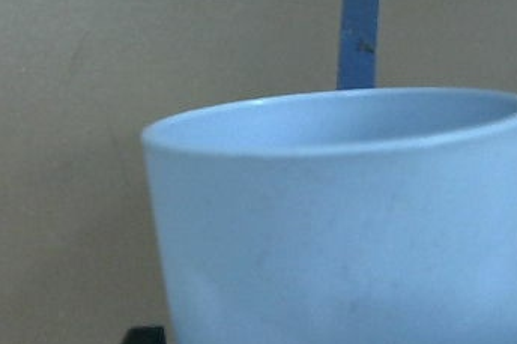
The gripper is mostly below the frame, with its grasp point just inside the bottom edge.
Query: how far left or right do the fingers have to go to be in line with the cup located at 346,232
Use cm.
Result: 0.6 cm to the left.
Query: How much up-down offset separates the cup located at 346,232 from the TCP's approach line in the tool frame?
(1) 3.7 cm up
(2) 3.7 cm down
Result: 1
